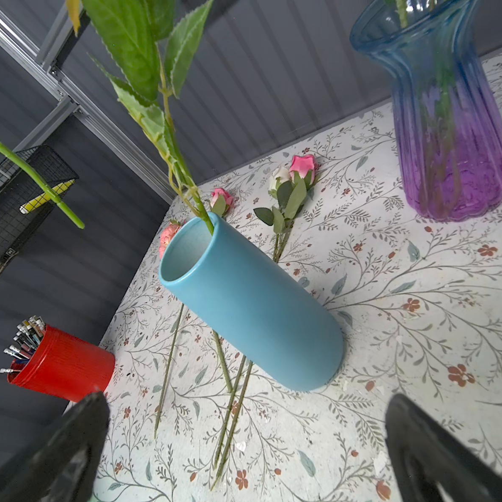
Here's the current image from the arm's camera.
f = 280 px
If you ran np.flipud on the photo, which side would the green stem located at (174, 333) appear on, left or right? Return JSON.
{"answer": "left"}

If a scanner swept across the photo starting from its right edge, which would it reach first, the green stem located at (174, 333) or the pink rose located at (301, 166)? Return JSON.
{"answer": "the pink rose"}

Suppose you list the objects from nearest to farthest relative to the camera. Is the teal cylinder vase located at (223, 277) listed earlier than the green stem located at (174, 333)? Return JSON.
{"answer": "yes"}

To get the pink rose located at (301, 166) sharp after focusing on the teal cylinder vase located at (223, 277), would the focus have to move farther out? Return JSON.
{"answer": "yes"}

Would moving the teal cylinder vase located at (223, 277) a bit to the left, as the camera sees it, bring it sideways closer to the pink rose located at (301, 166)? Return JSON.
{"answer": "no"}

